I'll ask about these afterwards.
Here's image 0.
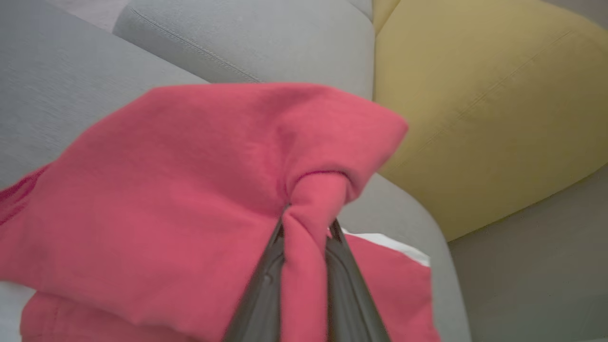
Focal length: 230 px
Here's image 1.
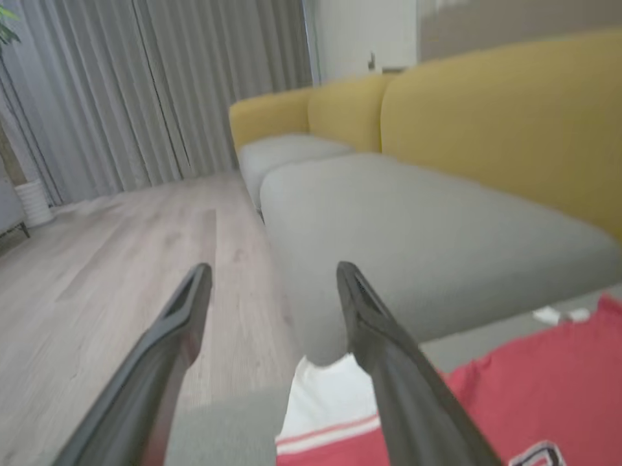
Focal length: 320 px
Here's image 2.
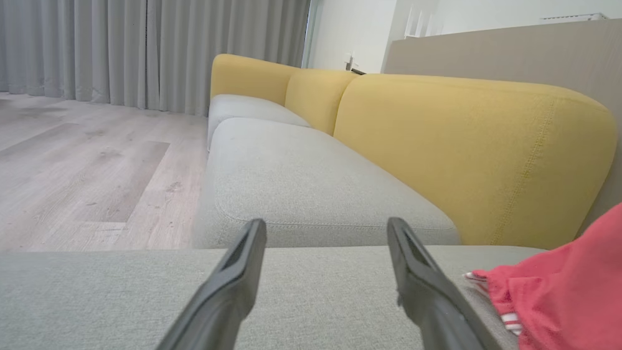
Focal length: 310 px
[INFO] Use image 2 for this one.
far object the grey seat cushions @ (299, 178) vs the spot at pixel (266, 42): the spot at pixel (266, 42)
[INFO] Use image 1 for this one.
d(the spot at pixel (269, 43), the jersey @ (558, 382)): 351.9 cm
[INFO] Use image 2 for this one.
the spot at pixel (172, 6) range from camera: 306.4 cm
